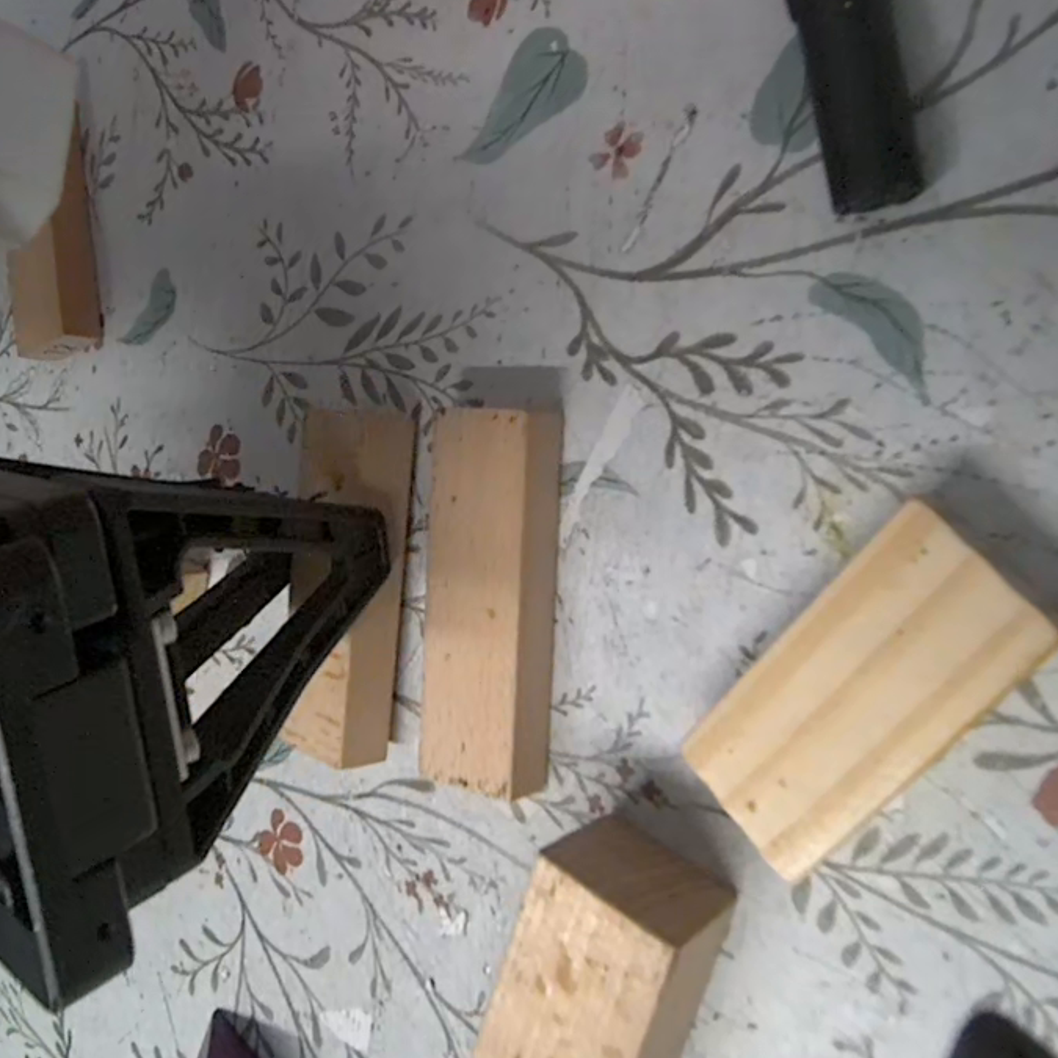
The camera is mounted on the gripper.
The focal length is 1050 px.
wondering how long the ridged block is
Tell me briefly. -> A ruler laid along the ridged block would read about 60mm.
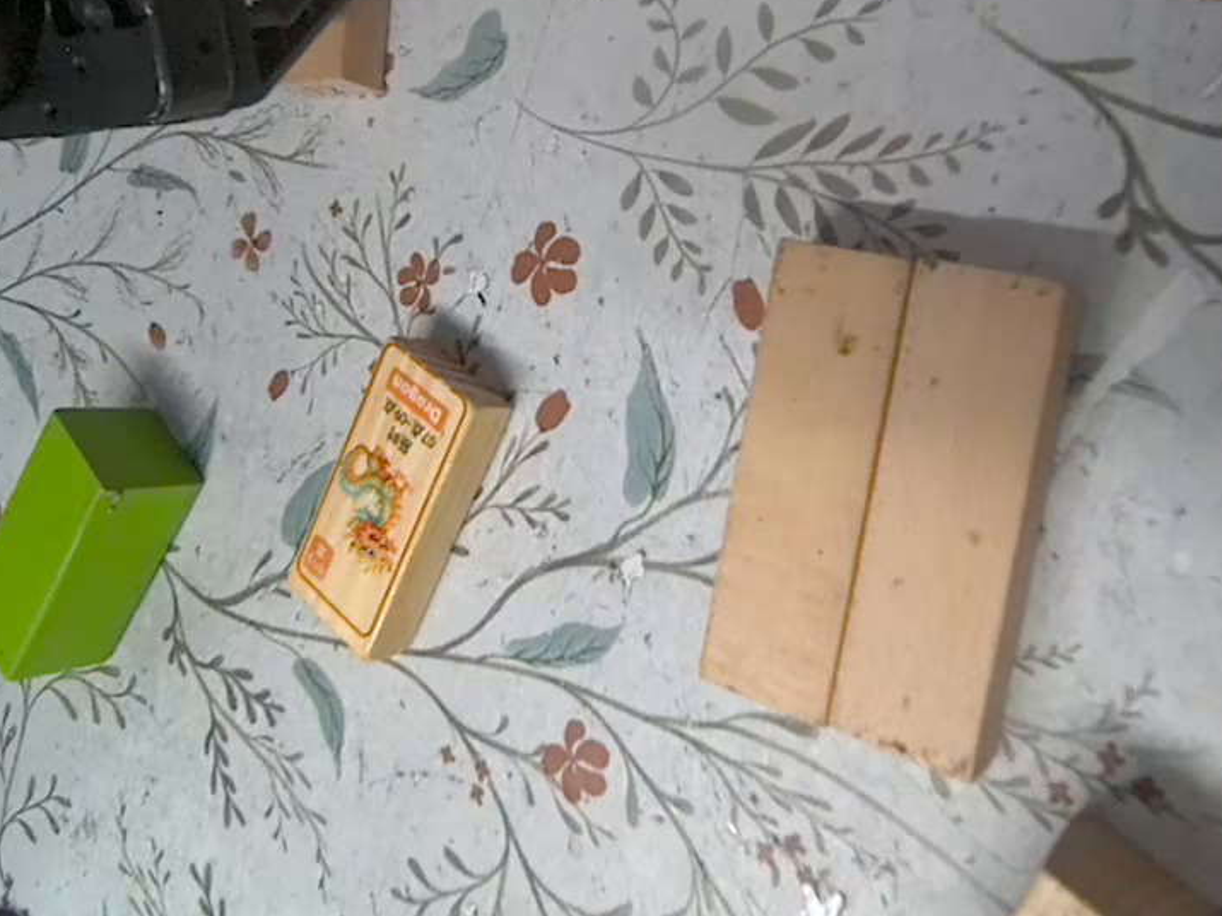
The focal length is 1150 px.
wondering how long the printed block @ 397,496 is
Tell me briefly. -> A ruler laid along the printed block @ 397,496 would read about 63mm.
